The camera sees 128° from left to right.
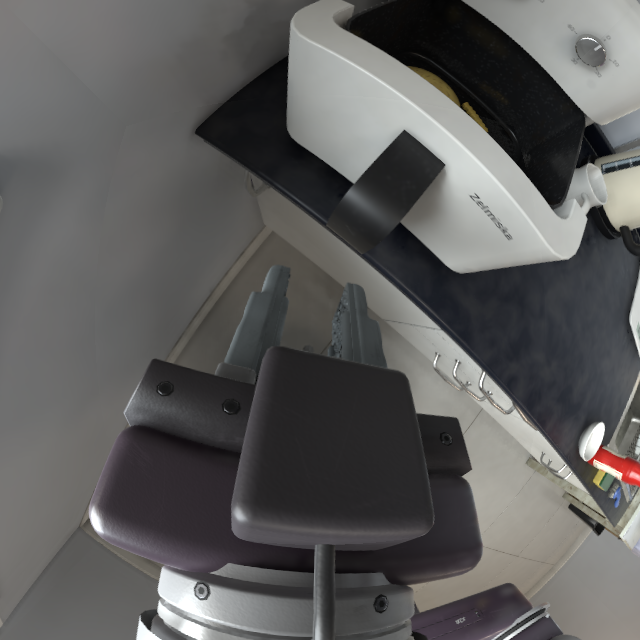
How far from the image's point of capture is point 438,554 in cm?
4.5

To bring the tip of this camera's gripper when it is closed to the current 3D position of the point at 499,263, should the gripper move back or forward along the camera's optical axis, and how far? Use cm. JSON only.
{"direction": "forward", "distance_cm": 5.2}

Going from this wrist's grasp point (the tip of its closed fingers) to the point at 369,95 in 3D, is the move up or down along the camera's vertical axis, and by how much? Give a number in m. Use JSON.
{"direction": "up", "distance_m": 0.130}

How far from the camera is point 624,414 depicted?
0.40 metres

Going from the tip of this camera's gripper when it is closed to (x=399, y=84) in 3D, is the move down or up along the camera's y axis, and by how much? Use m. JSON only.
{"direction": "up", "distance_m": 0.128}

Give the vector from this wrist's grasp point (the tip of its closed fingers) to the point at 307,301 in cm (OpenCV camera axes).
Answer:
(-4.2, -5.5, 89.7)

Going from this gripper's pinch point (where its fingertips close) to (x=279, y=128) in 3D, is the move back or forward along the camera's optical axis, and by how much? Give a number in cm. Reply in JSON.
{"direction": "forward", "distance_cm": 12.2}

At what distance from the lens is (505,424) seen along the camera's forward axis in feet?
3.06

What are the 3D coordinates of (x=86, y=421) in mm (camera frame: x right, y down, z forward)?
(-567, 247, 502)

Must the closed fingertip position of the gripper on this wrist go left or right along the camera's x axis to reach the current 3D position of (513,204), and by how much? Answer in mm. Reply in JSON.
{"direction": "right", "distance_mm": 126}

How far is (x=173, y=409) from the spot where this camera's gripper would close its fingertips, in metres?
0.11

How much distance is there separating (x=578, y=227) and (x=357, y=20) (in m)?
0.24

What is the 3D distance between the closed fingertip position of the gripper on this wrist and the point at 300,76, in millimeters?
167

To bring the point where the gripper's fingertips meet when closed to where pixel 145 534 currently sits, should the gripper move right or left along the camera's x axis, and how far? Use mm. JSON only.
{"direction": "left", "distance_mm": 29}

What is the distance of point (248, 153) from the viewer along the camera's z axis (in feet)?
0.91

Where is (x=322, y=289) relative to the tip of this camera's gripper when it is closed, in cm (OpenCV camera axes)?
(1.3, -10.0, 90.1)

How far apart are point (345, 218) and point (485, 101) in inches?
12.96

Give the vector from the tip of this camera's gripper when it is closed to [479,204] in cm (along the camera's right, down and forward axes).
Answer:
(11.5, -6.7, 1.0)

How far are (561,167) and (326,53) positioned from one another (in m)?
0.23

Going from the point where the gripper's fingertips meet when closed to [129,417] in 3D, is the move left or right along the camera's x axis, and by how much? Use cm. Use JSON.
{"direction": "left", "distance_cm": 4.1}
